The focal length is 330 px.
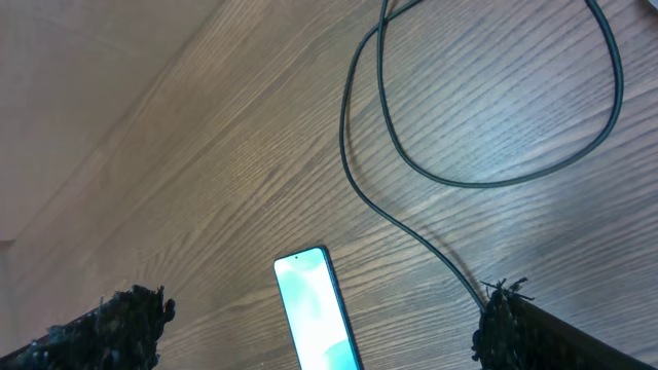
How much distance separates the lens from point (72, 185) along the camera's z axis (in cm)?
67.3

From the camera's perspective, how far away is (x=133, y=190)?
1.847 feet

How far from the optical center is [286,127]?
0.40 m

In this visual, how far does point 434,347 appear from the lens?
31.1cm

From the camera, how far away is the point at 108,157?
60.5 centimetres

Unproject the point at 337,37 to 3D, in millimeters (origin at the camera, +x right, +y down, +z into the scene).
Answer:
(13, -163, 372)

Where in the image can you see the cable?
(408, 229)

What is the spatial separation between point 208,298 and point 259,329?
0.316 feet

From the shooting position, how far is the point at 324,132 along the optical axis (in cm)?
37.7

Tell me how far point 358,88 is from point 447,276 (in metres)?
0.21

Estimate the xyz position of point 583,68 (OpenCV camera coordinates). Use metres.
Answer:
(0.202, -0.091, 0.259)

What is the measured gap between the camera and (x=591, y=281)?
254 mm

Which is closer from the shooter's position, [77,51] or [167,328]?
[77,51]

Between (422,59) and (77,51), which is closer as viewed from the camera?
(422,59)

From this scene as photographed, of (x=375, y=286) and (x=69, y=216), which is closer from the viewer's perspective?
(x=375, y=286)

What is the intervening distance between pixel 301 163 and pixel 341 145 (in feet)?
0.19

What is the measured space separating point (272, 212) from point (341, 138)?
128mm

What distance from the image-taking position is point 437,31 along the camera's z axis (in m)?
0.32
